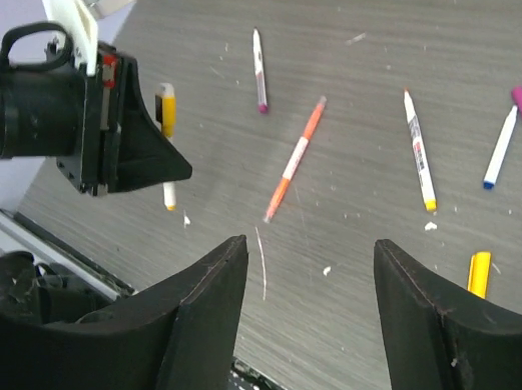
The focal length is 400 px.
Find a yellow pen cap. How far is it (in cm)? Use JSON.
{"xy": [479, 264], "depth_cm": 32.4}
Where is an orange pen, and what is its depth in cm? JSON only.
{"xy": [299, 150], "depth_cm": 43.0}
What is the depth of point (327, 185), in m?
0.411
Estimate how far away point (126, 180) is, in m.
0.298
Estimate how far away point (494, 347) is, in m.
0.049
